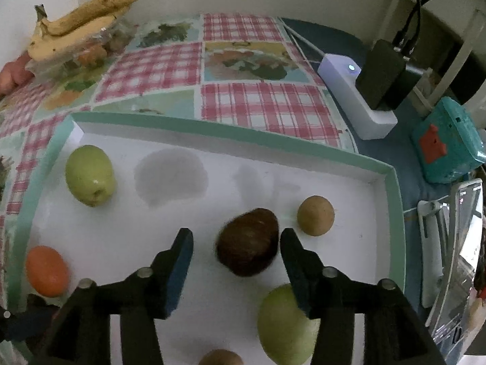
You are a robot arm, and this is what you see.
Q1. Which of the green fruit at column 90, row 180 or the dark wrinkled fruit at column 246, row 247 would a right-to-left scan of the image pass over second?
a) the dark wrinkled fruit b) the green fruit
A1. b)

Q2. Is the x-value of the dark wrinkled fruit at column 246, row 247 larger than that of the green fruit at column 90, row 180 in the image?
a) no b) yes
A2. b)

